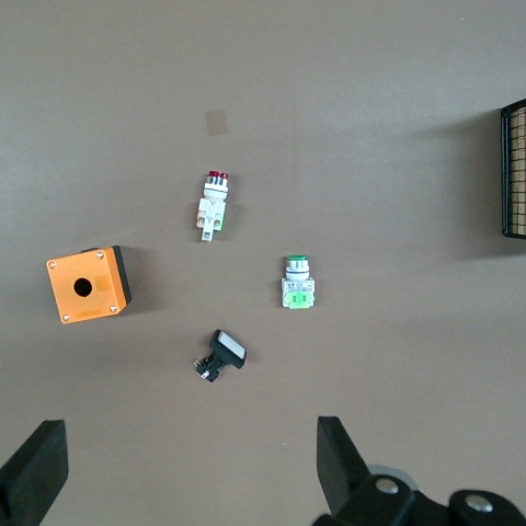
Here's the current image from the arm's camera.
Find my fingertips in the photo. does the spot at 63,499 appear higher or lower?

Lower

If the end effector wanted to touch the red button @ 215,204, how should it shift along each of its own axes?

0.2 centimetres to the right, 10.7 centimetres up, 35.1 centimetres forward

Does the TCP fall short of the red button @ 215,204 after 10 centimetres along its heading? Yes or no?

Yes

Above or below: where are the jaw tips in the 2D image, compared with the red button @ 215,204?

Below

